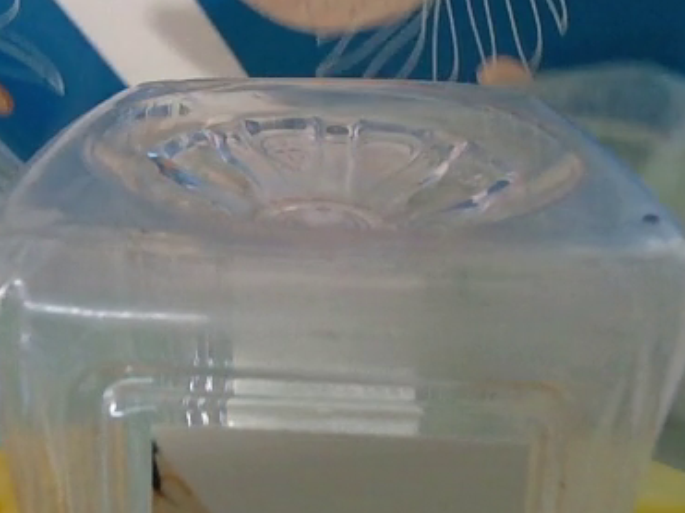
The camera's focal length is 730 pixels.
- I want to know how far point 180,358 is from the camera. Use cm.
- 6.1 cm.
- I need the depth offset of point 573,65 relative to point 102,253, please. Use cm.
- 36.0 cm.
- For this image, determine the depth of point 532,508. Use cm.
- 6.3 cm.
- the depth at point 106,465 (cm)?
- 6.3 cm.
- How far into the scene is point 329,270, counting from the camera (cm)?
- 6.3 cm.
